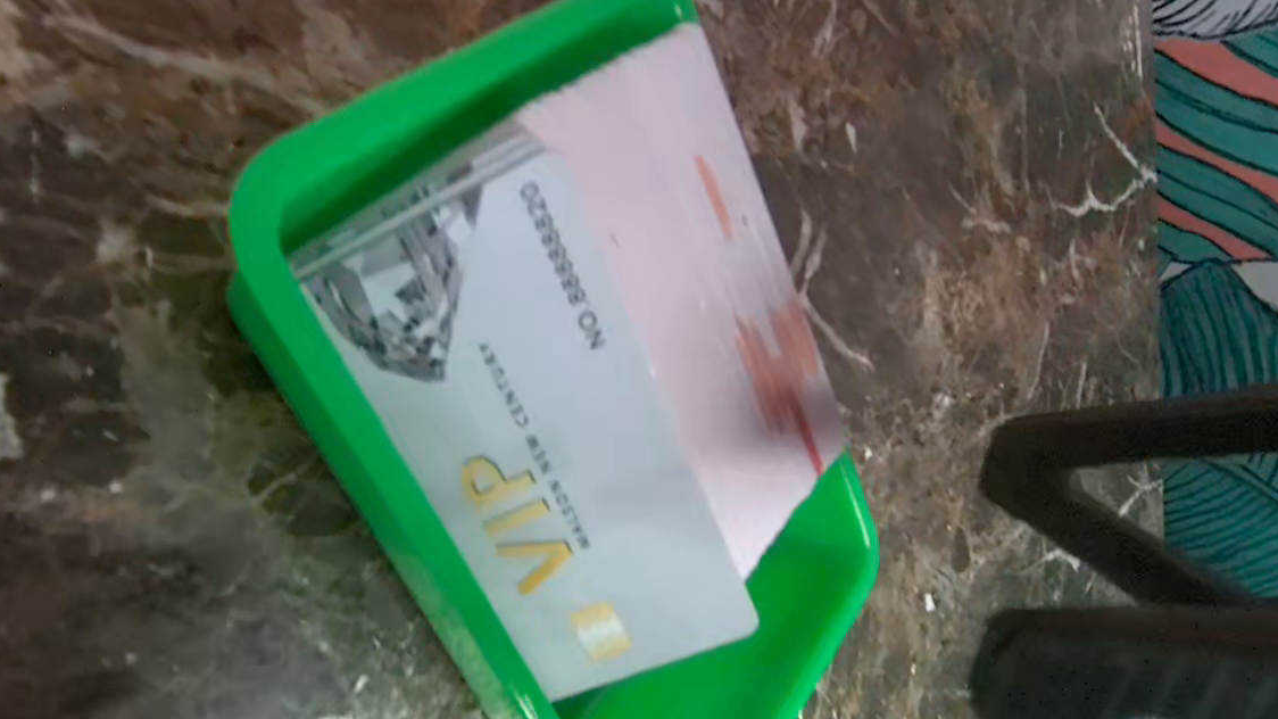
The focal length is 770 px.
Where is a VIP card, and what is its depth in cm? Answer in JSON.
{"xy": [544, 429], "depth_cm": 12.4}
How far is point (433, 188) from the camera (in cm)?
11.1
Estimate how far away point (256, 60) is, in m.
0.128
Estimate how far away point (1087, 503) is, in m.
0.149
